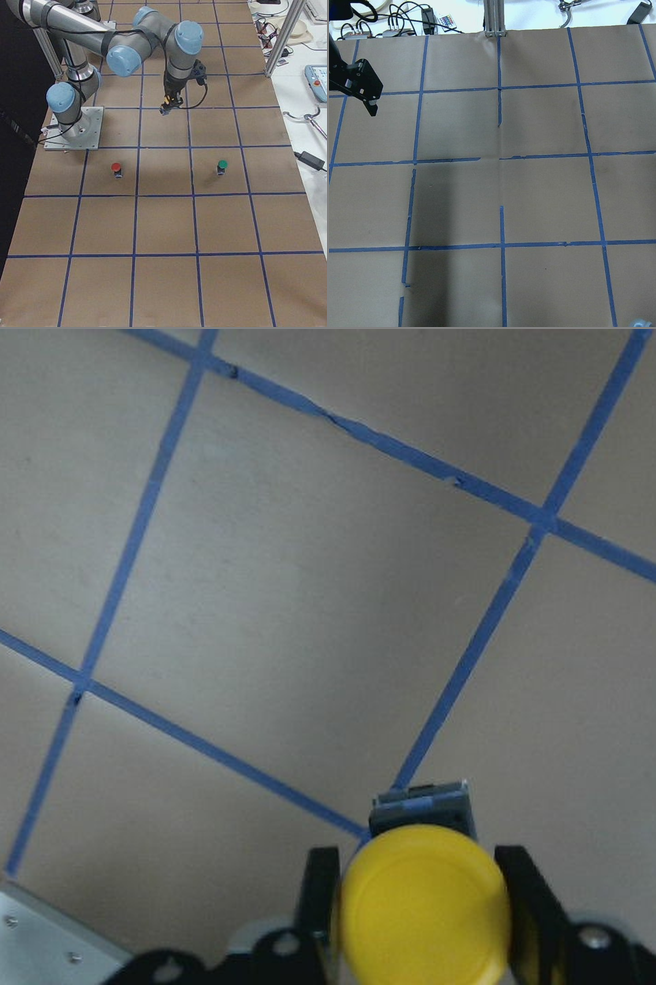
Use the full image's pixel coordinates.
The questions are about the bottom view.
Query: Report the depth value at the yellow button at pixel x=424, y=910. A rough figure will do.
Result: Its depth is about 14 cm.
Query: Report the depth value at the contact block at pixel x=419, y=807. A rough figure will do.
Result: Its depth is about 19 cm.
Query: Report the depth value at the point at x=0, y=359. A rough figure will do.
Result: Its depth is about 44 cm.
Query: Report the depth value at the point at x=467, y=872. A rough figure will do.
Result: Its depth is about 14 cm.
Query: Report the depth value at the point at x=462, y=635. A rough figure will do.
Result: Its depth is about 40 cm.
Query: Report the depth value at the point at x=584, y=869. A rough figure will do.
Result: Its depth is about 41 cm.
